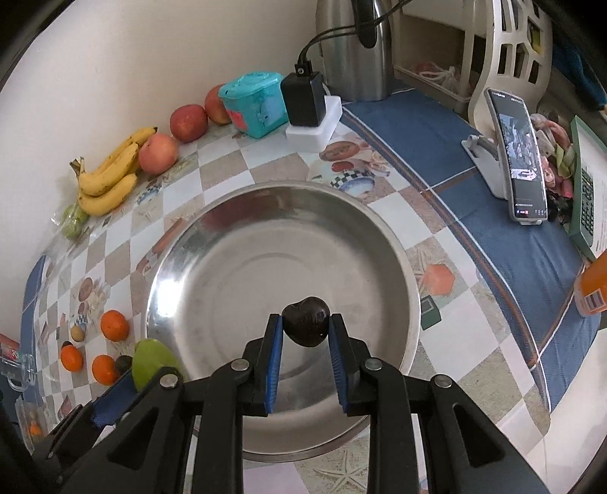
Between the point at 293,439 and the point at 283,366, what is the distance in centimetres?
6.0

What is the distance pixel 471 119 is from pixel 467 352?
0.375 meters

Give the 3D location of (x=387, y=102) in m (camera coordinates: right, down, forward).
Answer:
(0.145, -0.270, 0.310)

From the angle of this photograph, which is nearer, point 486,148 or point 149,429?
point 149,429

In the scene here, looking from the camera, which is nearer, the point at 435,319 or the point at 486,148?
the point at 435,319

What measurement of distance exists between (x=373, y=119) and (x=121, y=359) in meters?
0.446

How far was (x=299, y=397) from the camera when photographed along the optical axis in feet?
0.521

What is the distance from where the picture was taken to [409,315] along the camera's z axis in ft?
0.461

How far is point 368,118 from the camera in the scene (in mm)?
292

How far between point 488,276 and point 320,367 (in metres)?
0.174

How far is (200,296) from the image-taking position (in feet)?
0.691

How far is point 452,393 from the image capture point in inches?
2.29

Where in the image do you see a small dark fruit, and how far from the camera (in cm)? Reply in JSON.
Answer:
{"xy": [306, 321], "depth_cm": 12.0}

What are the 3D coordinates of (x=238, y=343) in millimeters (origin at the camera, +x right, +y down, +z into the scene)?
(-55, 70, 186)

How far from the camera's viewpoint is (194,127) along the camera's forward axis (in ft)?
1.076

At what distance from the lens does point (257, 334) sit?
7.38 inches

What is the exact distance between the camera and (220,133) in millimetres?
342

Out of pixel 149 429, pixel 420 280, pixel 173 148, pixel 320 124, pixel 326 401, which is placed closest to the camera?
pixel 149 429

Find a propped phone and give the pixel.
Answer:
(520, 156)
